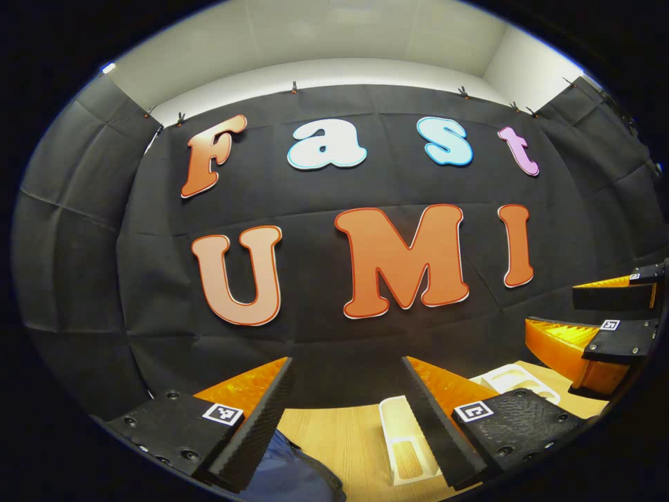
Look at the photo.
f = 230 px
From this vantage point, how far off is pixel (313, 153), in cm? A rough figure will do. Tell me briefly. The estimated depth of pixel (313, 153) from the camera is 62 cm.
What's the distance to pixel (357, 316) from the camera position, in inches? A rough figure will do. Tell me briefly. The distance between the lens and pixel (357, 316) is 23 in.
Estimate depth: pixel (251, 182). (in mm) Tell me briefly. Pixel (251, 182) lies at roughly 628 mm from the camera.
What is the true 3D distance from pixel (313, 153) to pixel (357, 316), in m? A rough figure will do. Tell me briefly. The vector from pixel (313, 153) to pixel (357, 316) has a length of 0.57 m.
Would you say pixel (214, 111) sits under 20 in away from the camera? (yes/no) No
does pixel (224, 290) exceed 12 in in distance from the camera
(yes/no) Yes
